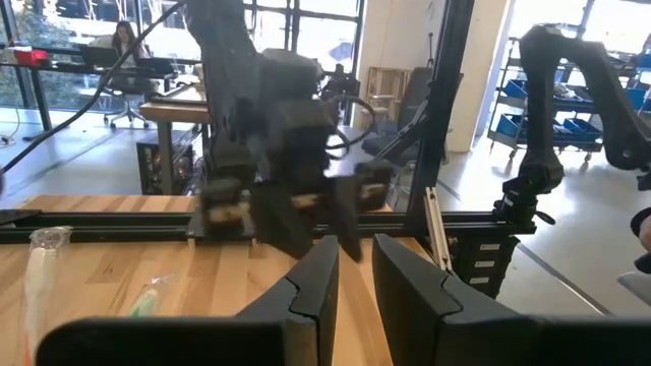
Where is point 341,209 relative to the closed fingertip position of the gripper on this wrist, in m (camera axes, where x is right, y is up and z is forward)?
(0.002, -0.001, 0.172)

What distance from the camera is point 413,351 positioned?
0.071 meters

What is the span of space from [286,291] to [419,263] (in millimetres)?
35

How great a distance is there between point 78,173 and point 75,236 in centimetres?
284.7

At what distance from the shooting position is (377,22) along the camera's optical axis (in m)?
4.179

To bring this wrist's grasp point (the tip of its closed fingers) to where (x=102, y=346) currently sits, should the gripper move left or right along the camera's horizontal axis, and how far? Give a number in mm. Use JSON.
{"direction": "left", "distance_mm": 34}

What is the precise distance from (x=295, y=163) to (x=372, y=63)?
173.48 inches

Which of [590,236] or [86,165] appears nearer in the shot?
[590,236]

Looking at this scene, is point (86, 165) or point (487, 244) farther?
point (86, 165)

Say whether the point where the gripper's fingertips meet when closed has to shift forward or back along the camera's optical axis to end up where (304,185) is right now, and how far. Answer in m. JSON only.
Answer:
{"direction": "forward", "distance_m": 0.194}

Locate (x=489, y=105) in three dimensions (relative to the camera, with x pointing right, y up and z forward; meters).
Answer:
(2.335, 1.165, 4.715)

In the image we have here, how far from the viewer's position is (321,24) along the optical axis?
169.69 inches

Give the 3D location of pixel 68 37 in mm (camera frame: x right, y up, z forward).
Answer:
(-2866, 1650, 3604)

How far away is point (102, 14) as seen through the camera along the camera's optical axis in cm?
358.0

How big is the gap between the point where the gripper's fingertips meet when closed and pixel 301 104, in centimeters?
20.7

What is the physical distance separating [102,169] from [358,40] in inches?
130.67

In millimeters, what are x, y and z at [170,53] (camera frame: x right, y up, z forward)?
(-1776, 1500, 3693)

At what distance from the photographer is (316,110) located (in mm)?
290

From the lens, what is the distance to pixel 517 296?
1.939m

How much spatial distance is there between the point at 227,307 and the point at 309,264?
40.1 cm

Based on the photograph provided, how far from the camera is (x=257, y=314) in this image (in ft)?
0.190

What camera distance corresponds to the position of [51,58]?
10.864 feet

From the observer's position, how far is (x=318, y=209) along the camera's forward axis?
318 millimetres

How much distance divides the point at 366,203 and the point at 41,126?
15.783ft

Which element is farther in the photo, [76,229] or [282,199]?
[76,229]

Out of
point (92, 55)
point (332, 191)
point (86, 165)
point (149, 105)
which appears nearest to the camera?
point (332, 191)

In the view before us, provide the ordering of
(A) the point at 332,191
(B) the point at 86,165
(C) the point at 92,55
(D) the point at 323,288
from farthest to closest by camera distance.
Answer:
(C) the point at 92,55 > (B) the point at 86,165 > (A) the point at 332,191 > (D) the point at 323,288
